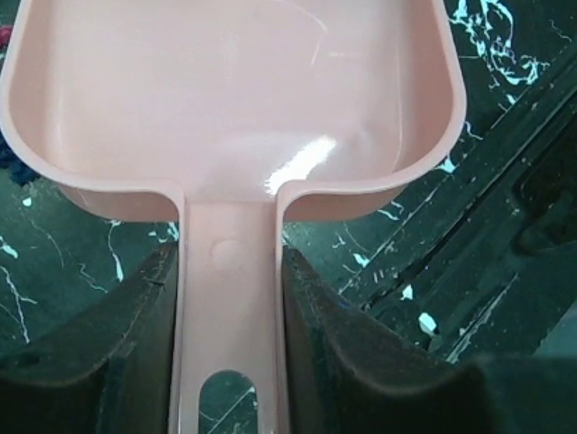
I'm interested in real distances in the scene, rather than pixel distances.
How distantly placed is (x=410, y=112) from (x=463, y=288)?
0.29 meters

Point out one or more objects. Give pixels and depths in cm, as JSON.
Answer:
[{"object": "pink dustpan", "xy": [227, 75], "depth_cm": 18.8}]

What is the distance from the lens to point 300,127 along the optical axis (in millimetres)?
185

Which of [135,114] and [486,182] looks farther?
[486,182]

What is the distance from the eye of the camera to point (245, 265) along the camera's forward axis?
0.14 metres

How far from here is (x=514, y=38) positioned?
1.548ft

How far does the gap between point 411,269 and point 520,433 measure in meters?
0.41

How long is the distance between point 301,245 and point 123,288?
11.80 inches

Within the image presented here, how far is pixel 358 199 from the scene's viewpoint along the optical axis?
0.15 meters

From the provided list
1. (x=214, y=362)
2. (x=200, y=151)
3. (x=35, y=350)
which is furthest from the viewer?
(x=200, y=151)

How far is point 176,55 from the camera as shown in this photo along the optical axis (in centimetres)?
18.9

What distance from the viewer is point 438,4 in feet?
0.59

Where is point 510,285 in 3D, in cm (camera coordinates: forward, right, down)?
(46.2, 17.7, 5.4)

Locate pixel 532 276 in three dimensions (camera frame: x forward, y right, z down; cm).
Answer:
(47.0, 19.8, 4.8)

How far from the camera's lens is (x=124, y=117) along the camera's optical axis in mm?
180

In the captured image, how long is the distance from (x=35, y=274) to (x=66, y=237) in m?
0.03

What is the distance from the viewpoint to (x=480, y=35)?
0.46m

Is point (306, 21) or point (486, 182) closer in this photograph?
point (306, 21)
